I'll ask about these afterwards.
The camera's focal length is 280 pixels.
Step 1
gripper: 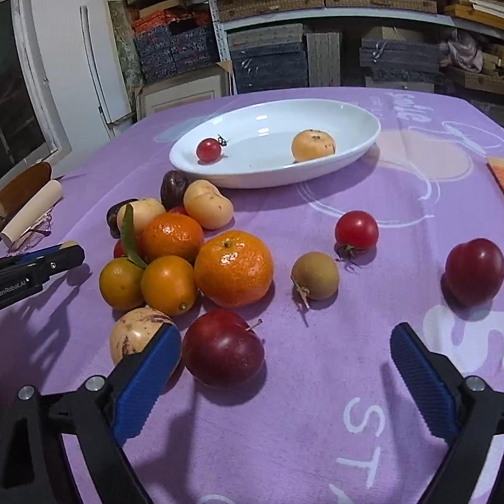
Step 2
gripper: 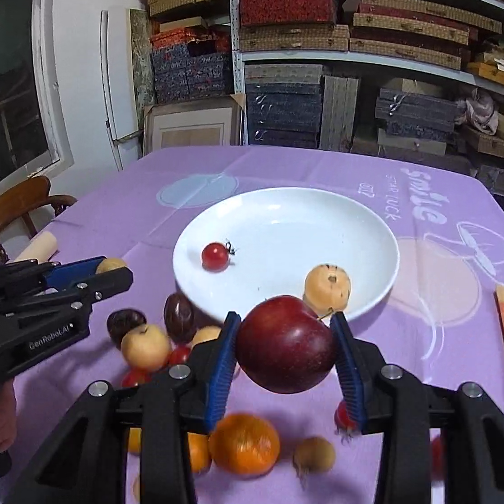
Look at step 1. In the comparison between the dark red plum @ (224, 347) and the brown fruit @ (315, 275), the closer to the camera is the dark red plum.
